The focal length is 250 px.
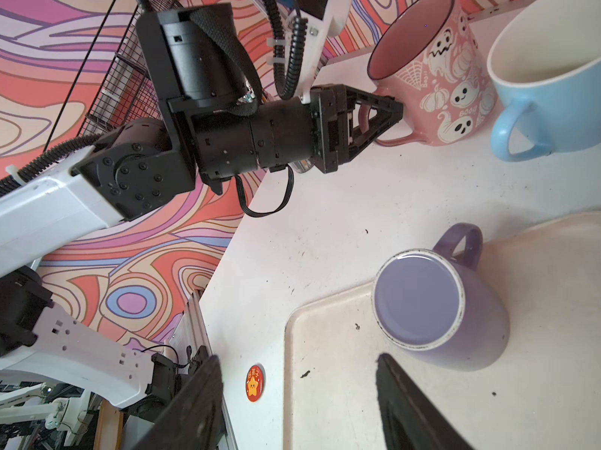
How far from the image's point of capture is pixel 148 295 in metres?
0.704

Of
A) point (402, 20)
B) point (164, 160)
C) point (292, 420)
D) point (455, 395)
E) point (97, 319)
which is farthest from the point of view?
point (97, 319)

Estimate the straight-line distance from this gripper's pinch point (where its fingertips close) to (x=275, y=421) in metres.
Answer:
0.344

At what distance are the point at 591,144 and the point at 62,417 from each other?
1681mm

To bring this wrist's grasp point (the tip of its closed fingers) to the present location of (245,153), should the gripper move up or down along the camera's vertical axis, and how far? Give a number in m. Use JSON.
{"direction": "up", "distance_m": 0.109}

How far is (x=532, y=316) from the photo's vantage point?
0.693ft

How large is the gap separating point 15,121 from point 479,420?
822 millimetres

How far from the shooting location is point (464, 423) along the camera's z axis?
0.217 meters

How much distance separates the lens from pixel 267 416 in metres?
0.376

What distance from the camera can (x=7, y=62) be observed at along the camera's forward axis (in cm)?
44.5

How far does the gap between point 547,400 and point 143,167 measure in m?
0.345

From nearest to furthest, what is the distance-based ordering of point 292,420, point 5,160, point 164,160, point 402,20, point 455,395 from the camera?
point 164,160 < point 455,395 < point 402,20 < point 292,420 < point 5,160

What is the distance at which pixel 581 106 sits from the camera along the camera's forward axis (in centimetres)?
18.2

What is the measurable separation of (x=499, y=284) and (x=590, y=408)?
88 mm

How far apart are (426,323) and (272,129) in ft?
0.628

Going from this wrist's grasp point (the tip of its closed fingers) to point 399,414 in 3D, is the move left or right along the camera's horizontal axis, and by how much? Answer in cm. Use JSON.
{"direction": "right", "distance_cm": 3.2}

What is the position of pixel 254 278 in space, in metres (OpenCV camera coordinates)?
(-0.100, 0.109, 0.541)

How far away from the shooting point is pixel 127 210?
0.212 meters

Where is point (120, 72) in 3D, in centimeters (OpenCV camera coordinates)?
(-36.9, -29.3, 50.5)

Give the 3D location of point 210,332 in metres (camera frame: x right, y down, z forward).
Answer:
(-0.216, 0.239, 0.595)

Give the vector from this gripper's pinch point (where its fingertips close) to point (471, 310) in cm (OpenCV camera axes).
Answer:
(12.1, 0.5, 8.2)

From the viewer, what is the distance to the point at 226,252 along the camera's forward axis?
0.688 meters

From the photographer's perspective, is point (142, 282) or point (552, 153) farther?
point (142, 282)

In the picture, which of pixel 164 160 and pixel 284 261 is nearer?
pixel 164 160

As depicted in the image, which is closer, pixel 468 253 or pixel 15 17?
pixel 468 253

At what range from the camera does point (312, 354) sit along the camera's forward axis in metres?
0.356

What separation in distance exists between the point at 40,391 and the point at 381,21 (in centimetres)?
164.1
